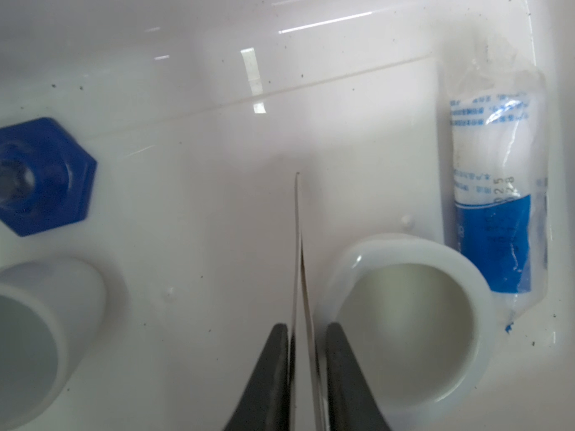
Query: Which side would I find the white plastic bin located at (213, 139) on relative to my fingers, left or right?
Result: Left
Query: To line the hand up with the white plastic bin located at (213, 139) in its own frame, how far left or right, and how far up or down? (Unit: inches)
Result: Left by 1.5 inches, up by 2.0 inches
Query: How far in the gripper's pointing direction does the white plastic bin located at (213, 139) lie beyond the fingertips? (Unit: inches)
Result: 2.0 inches
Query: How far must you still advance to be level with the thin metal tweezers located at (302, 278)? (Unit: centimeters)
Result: 3.6 centimeters
